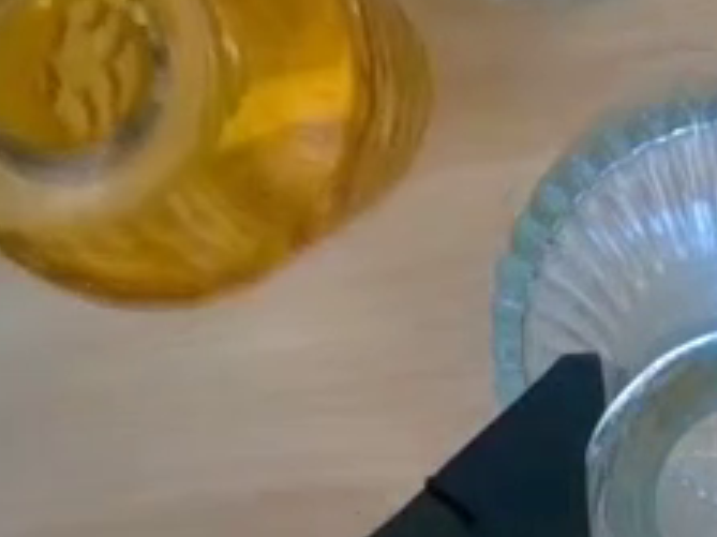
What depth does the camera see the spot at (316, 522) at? 25.9 centimeters
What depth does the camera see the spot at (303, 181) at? 16.4 centimeters
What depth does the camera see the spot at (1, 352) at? 27.4 centimeters
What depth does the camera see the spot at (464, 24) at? 23.4 centimeters
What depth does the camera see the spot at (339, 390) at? 25.3 centimeters
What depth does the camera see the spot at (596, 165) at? 11.7 centimeters
